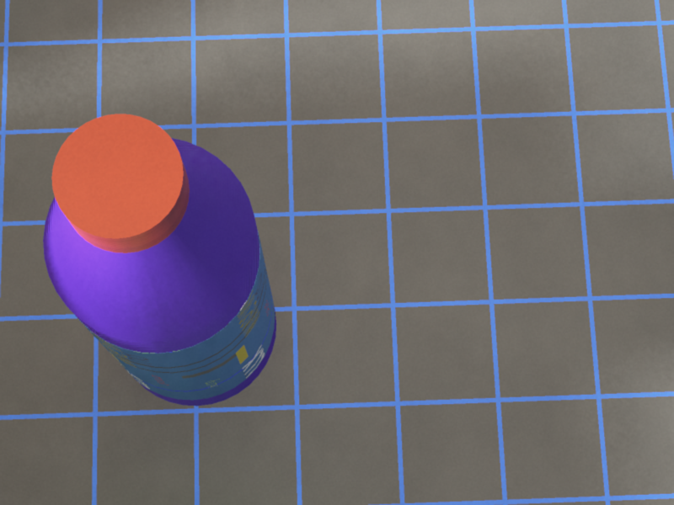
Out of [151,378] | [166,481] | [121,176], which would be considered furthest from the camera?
[166,481]

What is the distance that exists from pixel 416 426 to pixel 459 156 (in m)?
0.102

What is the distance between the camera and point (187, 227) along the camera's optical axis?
317 millimetres

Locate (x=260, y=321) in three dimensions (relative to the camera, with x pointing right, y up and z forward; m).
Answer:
(-0.024, -0.021, 0.402)

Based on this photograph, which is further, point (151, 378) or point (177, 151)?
point (151, 378)

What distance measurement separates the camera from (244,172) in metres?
0.479

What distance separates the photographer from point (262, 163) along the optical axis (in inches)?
18.88

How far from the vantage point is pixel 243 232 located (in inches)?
13.43

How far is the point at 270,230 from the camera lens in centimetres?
47.3

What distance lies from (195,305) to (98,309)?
2.5 centimetres

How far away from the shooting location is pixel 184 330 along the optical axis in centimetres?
33.9

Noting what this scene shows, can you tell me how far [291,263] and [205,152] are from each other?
0.410 feet

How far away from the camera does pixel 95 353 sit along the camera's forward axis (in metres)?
0.461

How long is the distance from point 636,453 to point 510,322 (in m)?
0.063

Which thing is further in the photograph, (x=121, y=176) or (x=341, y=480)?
(x=341, y=480)

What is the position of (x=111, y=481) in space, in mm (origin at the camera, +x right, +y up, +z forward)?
(-78, -79, 450)

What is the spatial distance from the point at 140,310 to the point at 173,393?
0.105 m

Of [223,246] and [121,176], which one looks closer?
[121,176]

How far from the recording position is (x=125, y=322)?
1.096ft

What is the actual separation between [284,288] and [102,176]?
0.582 feet

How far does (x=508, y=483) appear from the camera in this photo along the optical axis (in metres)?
0.450

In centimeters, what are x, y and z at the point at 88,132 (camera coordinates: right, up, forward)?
(-5.7, 2.8, 29.9)

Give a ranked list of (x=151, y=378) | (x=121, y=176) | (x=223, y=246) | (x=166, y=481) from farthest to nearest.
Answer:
(x=166, y=481)
(x=151, y=378)
(x=223, y=246)
(x=121, y=176)
